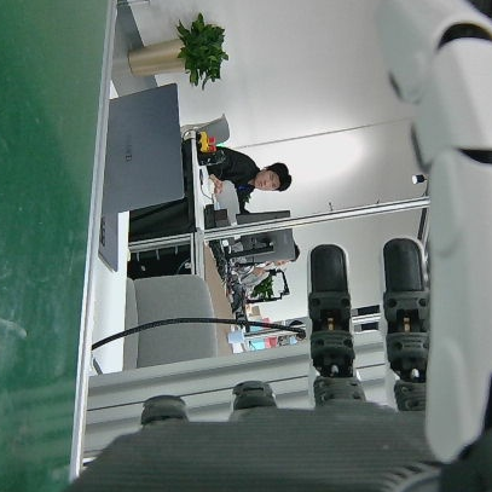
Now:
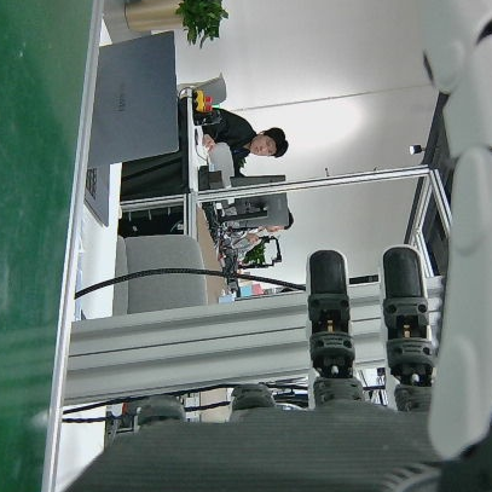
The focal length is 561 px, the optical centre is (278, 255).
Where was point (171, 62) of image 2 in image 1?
[174, 110]
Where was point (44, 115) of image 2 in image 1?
[64, 194]
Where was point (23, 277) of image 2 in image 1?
[50, 347]
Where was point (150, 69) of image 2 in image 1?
[155, 120]
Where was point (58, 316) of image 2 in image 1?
[80, 379]
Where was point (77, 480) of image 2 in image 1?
on the gripper
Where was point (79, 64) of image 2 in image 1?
[93, 139]
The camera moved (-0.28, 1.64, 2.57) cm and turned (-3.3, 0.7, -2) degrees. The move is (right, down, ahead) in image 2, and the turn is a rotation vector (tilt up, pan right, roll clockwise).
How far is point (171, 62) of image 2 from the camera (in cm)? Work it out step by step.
Same point in image 1: (174, 110)
Lens distortion: small
Corrected for the turn = (174, 110) rotated by (3.3, -0.7, 2) degrees = (171, 71)
Disparity in y = 71 − 62 = 9 px, too small to triangulate
Depth ≈ 113.9 cm
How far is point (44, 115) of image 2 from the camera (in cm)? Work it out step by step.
Same point in image 1: (64, 194)
Lens distortion: small
Corrected for the turn = (64, 194) rotated by (3.3, -0.7, 2) degrees = (57, 153)
Disparity in y = 153 − 115 = 38 px
Pixels from centre = 153 − 255 = -102 px
Depth = (focal length × move down − pixels from centre × move ahead) / disparity = (561 × 1.64 − (-102) × 2.57) / 38 = (920.04 − (-262.14)) / 38 = 1182.18 / 38 = 31.1 cm
